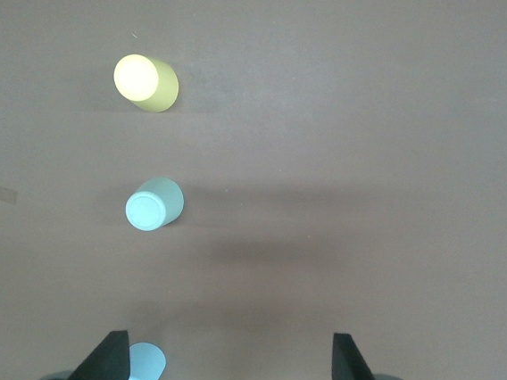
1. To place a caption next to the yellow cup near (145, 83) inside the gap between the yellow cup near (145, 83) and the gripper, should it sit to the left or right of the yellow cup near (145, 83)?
Right.
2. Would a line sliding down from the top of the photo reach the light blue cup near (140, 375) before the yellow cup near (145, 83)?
No.
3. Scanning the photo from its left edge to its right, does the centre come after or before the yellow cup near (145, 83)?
After.
